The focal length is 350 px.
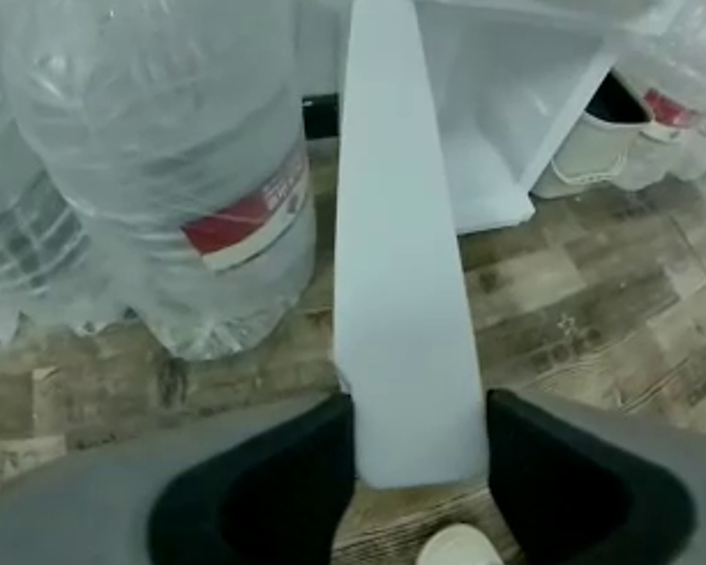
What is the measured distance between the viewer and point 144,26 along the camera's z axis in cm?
16.2

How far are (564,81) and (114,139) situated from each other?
0.47 meters

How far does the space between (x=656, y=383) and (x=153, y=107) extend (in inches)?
29.47

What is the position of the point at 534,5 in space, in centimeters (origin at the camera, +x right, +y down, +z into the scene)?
(13.1, -21.2, 19.0)

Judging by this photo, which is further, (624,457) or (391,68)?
(391,68)

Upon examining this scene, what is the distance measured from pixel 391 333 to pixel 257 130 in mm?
225

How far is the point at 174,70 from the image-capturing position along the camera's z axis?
0.19 m

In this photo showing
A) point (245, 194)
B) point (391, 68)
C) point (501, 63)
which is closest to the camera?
point (391, 68)

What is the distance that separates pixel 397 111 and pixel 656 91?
0.64m

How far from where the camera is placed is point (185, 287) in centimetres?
38.7

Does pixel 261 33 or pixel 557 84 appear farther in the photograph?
pixel 557 84

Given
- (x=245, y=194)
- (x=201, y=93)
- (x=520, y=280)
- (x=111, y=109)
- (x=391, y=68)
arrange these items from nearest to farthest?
(x=391, y=68) < (x=111, y=109) < (x=201, y=93) < (x=245, y=194) < (x=520, y=280)

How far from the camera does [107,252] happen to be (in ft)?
1.10

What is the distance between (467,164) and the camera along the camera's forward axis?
53.9cm

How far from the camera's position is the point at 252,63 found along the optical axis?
0.736ft

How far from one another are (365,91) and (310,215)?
1.040 ft

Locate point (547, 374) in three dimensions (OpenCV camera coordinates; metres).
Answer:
(0.288, 0.150, 0.474)

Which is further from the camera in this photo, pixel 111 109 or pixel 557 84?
pixel 557 84

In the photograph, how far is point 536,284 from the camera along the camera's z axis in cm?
53.3

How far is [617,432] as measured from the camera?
0.191ft

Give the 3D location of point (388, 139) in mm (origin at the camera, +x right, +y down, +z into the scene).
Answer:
(13, -56, 130)

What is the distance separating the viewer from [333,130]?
624 mm

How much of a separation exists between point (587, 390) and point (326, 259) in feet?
1.50
